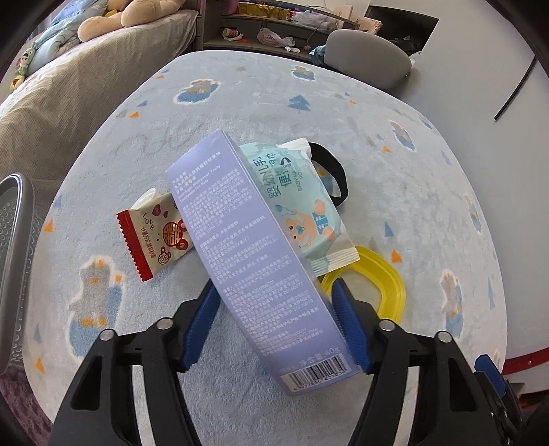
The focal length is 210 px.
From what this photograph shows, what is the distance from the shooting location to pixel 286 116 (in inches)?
9.38

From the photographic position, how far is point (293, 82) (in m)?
0.300

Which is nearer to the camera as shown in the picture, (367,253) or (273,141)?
(367,253)

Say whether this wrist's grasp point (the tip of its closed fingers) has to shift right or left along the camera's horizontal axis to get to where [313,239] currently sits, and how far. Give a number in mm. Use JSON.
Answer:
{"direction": "right", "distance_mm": 24}

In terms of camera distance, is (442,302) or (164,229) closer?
(164,229)

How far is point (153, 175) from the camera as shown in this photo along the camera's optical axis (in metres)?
0.163

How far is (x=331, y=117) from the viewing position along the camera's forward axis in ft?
0.863

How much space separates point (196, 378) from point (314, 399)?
0.080 meters

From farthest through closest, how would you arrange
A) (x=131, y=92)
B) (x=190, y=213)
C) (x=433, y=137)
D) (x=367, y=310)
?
(x=131, y=92), (x=433, y=137), (x=190, y=213), (x=367, y=310)

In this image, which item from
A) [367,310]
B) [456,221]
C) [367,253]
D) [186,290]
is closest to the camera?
[367,310]

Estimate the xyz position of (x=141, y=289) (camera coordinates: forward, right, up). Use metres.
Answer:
(0.122, -0.093, -0.038)

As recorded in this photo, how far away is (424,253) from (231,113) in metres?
0.275

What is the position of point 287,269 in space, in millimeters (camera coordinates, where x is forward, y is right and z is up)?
(93, 5, -16)

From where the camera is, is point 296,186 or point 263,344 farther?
point 296,186

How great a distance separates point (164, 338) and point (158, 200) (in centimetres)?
8.2

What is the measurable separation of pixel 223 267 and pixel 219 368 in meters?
0.071

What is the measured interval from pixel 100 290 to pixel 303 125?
0.272 metres

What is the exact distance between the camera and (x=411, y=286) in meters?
0.167

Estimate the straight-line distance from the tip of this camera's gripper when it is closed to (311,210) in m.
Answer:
0.057

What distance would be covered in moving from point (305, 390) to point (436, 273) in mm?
191

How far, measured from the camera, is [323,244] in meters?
0.132

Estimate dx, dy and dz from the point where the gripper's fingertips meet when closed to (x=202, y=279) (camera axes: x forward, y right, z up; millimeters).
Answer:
(5, -49, 4)

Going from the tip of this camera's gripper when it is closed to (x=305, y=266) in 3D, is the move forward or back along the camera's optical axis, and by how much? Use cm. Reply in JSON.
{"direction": "back", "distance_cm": 3.6}

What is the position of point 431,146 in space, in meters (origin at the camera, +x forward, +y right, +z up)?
(0.330, 0.330, 0.187)

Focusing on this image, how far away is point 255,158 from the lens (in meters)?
0.141

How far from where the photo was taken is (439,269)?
185 millimetres

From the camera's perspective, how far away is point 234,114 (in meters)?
0.220
